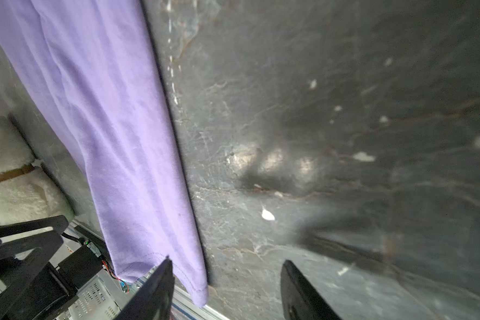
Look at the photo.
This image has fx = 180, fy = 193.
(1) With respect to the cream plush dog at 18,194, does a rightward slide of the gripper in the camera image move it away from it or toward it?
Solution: away from it
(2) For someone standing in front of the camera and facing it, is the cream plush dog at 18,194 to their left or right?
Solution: right
